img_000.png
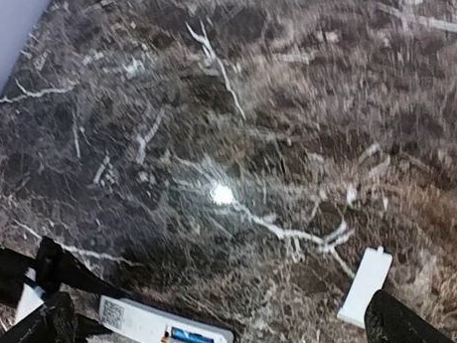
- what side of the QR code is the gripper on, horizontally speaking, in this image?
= right
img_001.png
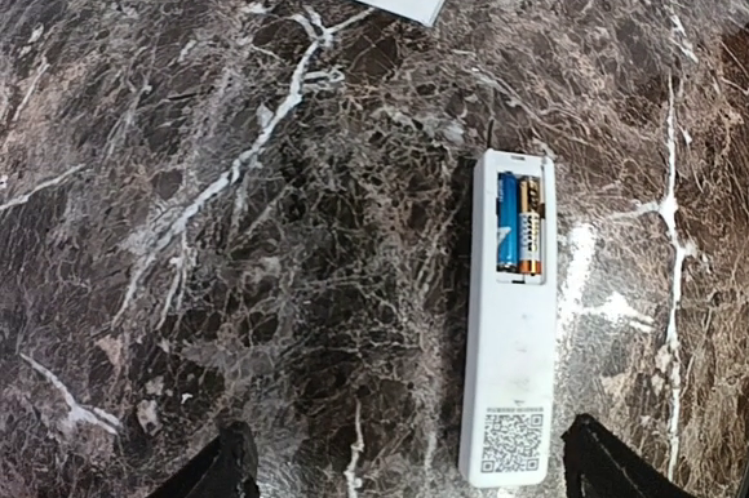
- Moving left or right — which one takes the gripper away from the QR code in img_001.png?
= left
